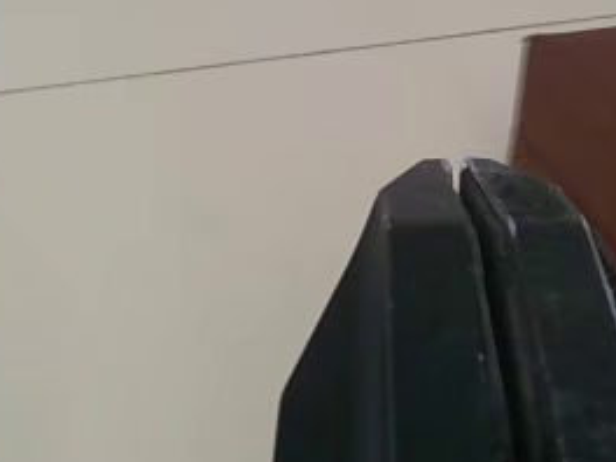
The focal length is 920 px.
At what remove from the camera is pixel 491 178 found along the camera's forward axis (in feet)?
0.268

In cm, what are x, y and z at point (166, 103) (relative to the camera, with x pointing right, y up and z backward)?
(-5.4, 5.0, -35.9)

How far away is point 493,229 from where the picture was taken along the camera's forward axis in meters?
0.075

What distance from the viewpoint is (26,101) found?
1.185ft

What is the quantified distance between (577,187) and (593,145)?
0.052ft

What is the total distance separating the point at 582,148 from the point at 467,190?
0.140m

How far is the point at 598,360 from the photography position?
0.210 feet

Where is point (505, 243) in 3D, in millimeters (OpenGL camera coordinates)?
(16, -1, -73)

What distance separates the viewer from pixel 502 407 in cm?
6.2

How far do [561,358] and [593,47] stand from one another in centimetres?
19.4

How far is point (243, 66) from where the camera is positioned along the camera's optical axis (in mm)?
380

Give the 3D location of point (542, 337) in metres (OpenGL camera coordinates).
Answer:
(0.017, -0.007, -0.065)

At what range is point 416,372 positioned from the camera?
0.063m

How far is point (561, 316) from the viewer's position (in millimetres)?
67

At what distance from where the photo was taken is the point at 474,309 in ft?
0.222
